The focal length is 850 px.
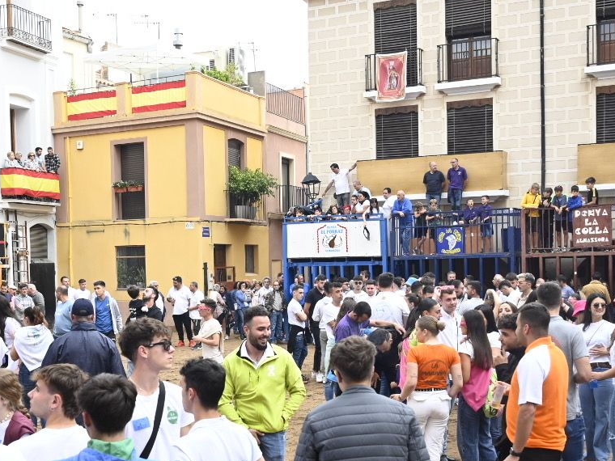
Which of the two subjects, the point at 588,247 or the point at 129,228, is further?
the point at 129,228

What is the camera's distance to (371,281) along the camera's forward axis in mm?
17299

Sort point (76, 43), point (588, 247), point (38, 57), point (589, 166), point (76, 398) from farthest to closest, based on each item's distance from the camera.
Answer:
point (76, 43) > point (38, 57) > point (589, 166) > point (588, 247) > point (76, 398)

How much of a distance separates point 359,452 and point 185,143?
2281 cm

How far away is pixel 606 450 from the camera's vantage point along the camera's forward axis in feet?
27.0

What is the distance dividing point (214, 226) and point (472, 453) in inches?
763

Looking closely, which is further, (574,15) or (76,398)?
(574,15)

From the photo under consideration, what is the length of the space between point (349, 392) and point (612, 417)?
15.1 ft

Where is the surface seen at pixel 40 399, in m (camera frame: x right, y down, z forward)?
(-1.28, 0.81, 4.02)

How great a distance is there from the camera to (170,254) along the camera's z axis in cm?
2588

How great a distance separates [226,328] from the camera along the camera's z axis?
2188 cm

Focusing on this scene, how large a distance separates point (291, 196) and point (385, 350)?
20.8m

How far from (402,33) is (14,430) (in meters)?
20.6

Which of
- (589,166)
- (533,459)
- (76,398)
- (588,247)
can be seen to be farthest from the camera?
(589,166)

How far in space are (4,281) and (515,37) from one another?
14.3m

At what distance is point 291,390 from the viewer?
18.7 feet

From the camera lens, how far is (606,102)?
21.4 meters

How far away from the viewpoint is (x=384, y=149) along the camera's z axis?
2401 cm

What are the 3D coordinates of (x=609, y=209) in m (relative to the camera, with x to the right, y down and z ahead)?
(6.14, -0.41, 17.20)

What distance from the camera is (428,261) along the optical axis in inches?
750

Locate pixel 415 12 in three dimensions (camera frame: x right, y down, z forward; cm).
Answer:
(294, -588, 2353)

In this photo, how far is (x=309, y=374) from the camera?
48.2 ft

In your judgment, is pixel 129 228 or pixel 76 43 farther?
pixel 76 43
